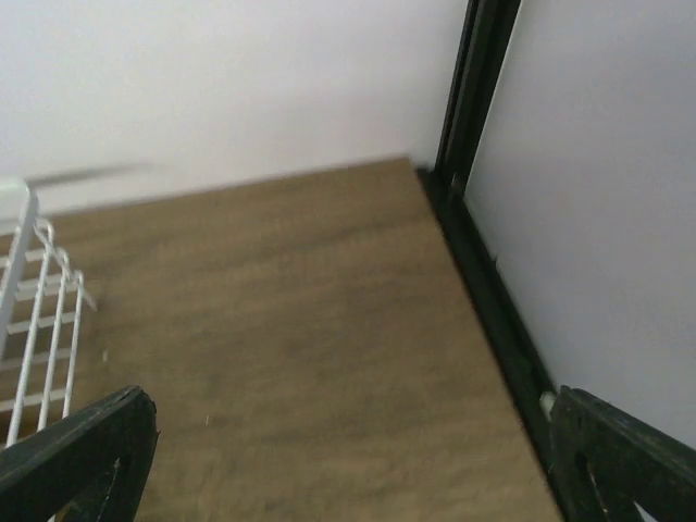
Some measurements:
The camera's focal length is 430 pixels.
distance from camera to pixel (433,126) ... 433 mm.
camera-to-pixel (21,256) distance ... 255 mm.
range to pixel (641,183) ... 231 mm.
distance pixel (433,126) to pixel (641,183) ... 235 mm.
